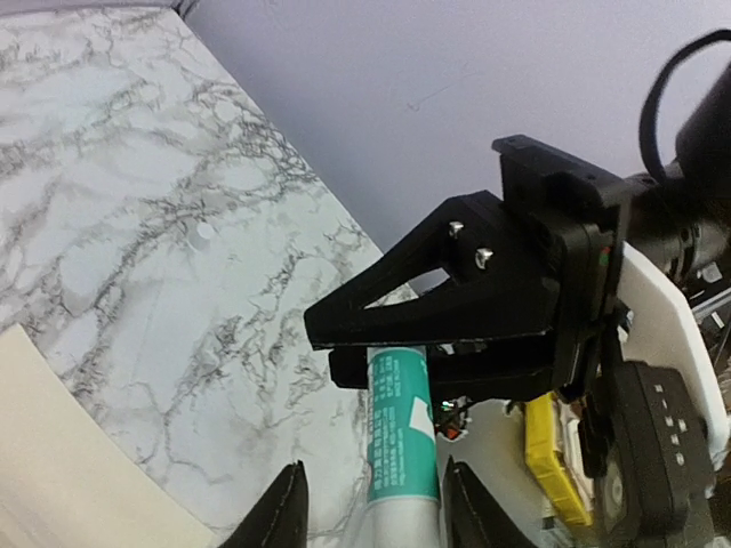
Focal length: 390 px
The real-world distance between the spot at column 626, row 451 and the spot at column 276, row 258 is approximately 41.4 centimetres.
As the crow flies, the spot at column 286, row 203 to the spot at column 378, row 336 is 41.7 centimetres.
Looking through the camera, the spot at column 626, row 451 is about 7.0 centimetres away.
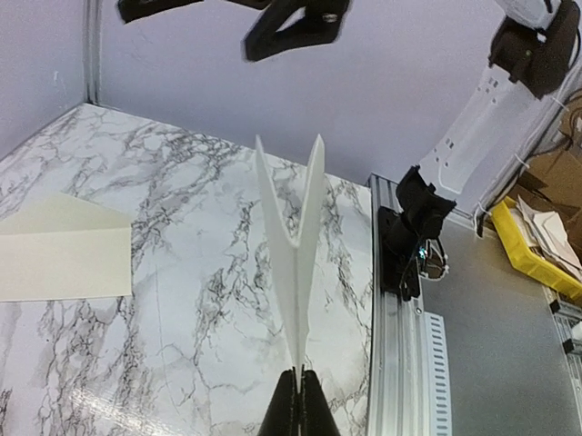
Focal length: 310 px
The real-world distance between the spot at column 319, row 331 and the spot at column 82, row 203 is approximately 39.0 centimetres.
As the crow flies, the spot at column 187, row 147 to the spot at column 157, row 289 is 31.2 centimetres.
Looking through the camera, the spot at column 346, row 263 is about 45.8 centimetres away.
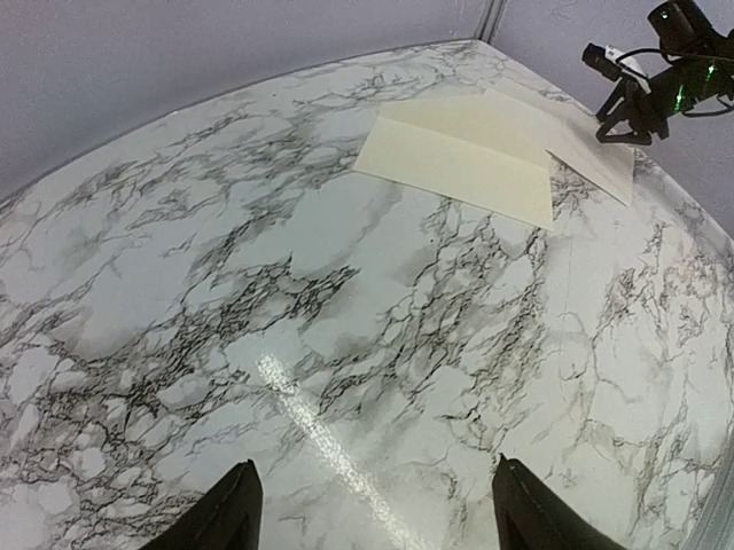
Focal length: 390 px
The real-world distance between the spot at column 418, row 52 and the spot at column 225, row 274 is approximately 50.9 centimetres.
As the crow flies, the spot at column 523, row 212 to the spot at column 428, row 152 is 12.4 centimetres.
Looking through the camera, the spot at column 225, row 274 is about 29.7 centimetres away.
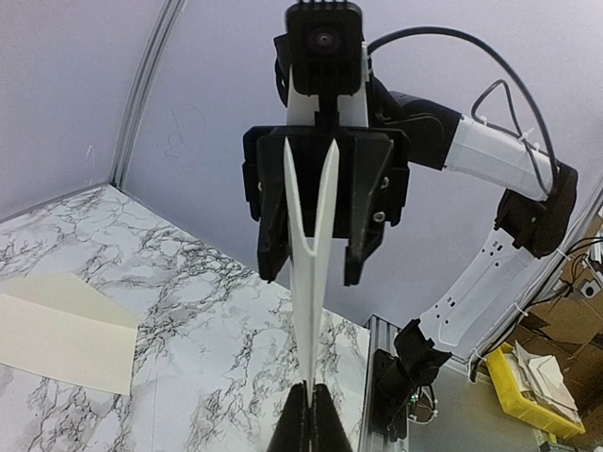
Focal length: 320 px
The real-world distance between the spot at column 145, row 79 and the spot at column 363, row 291 is approximately 70.5 centimetres.
As the crow flies, the spot at column 330, row 409 to the spot at column 495, row 367 is 79.4 centimetres.
Looking through the camera, the spot at column 363, row 291 is about 69.9 centimetres away.
